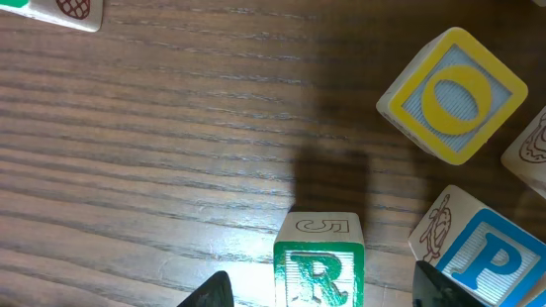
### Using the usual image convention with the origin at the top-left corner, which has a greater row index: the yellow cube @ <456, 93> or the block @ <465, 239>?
the block

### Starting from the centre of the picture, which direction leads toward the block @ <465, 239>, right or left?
right

